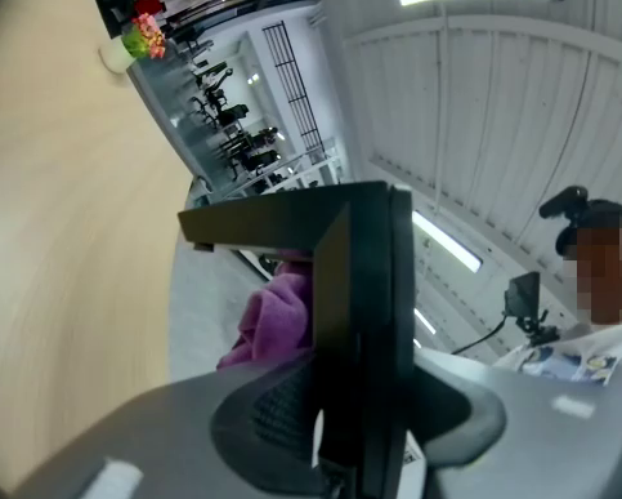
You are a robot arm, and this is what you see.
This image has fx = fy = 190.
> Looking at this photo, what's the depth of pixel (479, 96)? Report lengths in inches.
39.0 in
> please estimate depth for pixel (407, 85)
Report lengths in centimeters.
164.2 cm
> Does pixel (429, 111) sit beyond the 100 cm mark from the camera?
Yes
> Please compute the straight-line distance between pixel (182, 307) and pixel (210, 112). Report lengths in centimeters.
515.6 cm
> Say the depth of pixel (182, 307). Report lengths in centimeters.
131.6 cm
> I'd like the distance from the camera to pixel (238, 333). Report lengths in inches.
69.7 in
